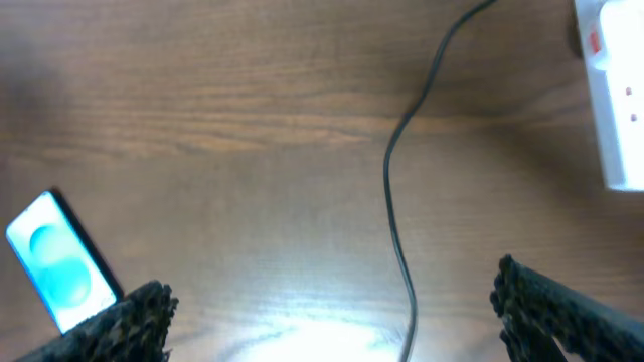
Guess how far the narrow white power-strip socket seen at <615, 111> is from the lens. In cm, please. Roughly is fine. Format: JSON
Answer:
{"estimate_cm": 27}
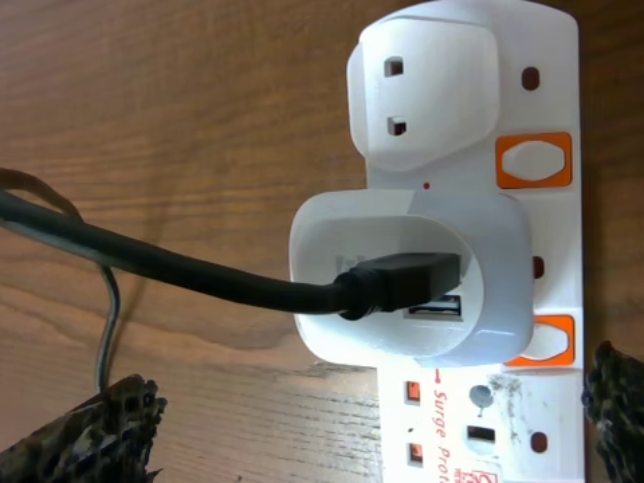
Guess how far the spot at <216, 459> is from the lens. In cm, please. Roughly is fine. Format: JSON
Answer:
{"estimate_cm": 23}
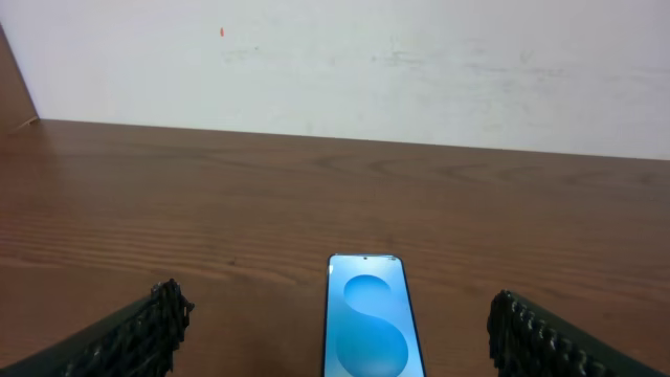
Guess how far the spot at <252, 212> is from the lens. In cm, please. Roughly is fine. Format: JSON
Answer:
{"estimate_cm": 41}
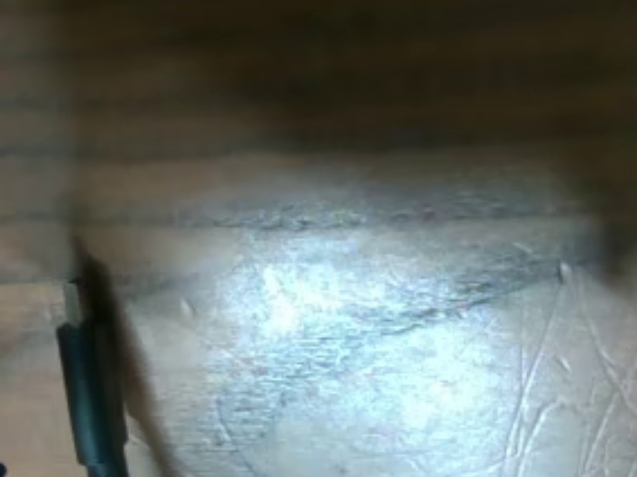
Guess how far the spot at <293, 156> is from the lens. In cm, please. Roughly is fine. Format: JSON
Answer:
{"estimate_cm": 11}
